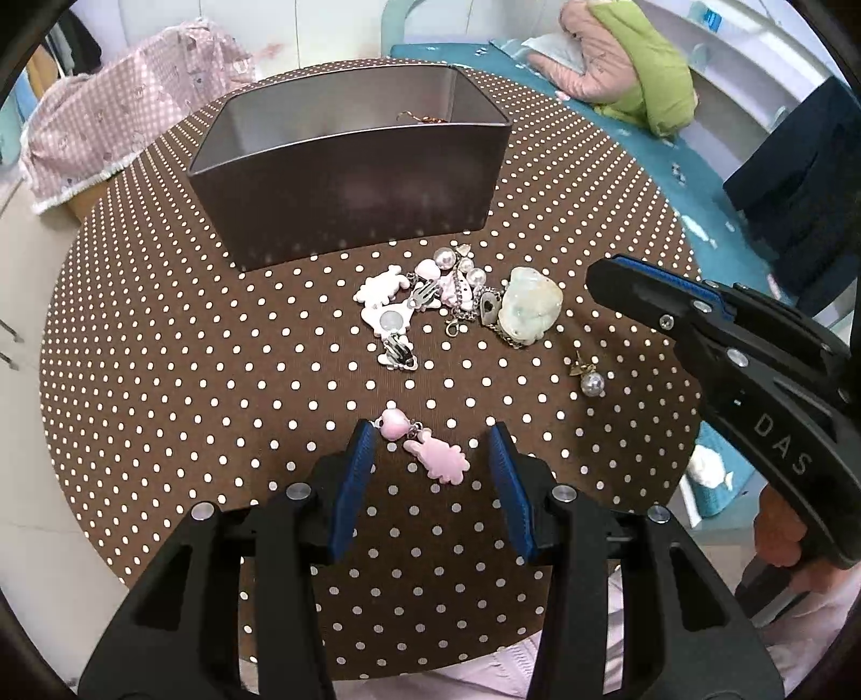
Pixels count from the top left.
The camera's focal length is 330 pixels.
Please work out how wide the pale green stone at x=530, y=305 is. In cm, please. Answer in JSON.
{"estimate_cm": 2.7}
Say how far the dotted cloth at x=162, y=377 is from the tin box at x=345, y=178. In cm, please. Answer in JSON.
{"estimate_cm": 13.4}
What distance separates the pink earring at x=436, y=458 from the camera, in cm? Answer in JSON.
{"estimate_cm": 12.5}
